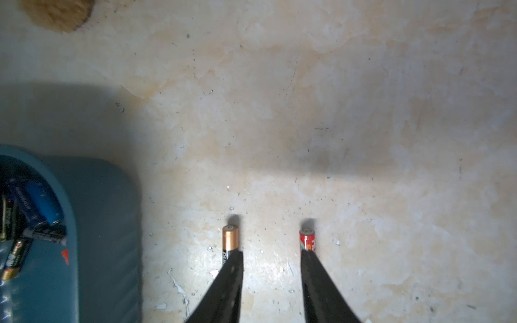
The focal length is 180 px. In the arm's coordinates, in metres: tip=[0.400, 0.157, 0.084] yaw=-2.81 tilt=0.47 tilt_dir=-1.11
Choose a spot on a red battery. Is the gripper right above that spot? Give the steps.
Red battery: at (307, 240)
Where the gripper would land: (273, 219)
Error right in the picture ~ 0.030 m
Error up in the picture ~ -0.015 m
Picture right, in the arm's axes = (cos(yaw), sin(yaw)) = (cos(-2.81), sin(-2.81)) = (-0.946, -0.326)
Picture up, in the arm's axes = (-sin(yaw), cos(yaw)) = (0.326, -0.946)
Move = error right * picture right + error up * picture up = 0.030 * (-0.946, -0.326) + (-0.015) * (0.326, -0.946) = (-0.033, 0.004) m
New position = tip + move = (0.400, 0.157) + (-0.033, 0.004) = (0.367, 0.161) m
Length of the move = sqrt((-0.033)**2 + 0.004**2) = 0.033 m
Lined up (within 0.02 m)? 0.033 >= 0.02, so no
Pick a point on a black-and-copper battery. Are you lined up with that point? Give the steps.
Black-and-copper battery: at (230, 240)
Where the gripper would land: (273, 219)
Error right in the picture ~ -0.037 m
Error up in the picture ~ -0.015 m
Picture right, in the arm's axes = (cos(yaw), sin(yaw)) = (cos(-2.81), sin(-2.81)) = (-0.946, -0.326)
Picture up, in the arm's axes = (-sin(yaw), cos(yaw)) = (0.326, -0.946)
Move = error right * picture right + error up * picture up = -0.037 * (-0.946, -0.326) + (-0.015) * (0.326, -0.946) = (0.030, 0.026) m
New position = tip + move = (0.400, 0.157) + (0.030, 0.026) = (0.430, 0.183) m
Length of the move = sqrt(0.030**2 + 0.026**2) = 0.040 m
Lined up (within 0.02 m)? 0.040 >= 0.02, so no
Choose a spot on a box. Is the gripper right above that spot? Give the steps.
Box: at (97, 224)
Where the gripper would land: (273, 219)
Error right in the picture ~ -0.115 m
Error up in the picture ~ 0.009 m (measured parallel to the ground, though from here the point appears below the landing spot)
Picture right, in the arm's axes = (cos(yaw), sin(yaw)) = (cos(-2.81), sin(-2.81)) = (-0.946, -0.326)
Picture up, in the arm's axes = (-sin(yaw), cos(yaw)) = (0.326, -0.946)
Move = error right * picture right + error up * picture up = -0.115 * (-0.946, -0.326) + 0.009 * (0.326, -0.946) = (0.112, 0.029) m
New position = tip + move = (0.400, 0.157) + (0.112, 0.029) = (0.512, 0.186) m
Length of the move = sqrt(0.112**2 + 0.029**2) = 0.116 m
Lined up (within 0.02 m)? 0.116 >= 0.02, so no
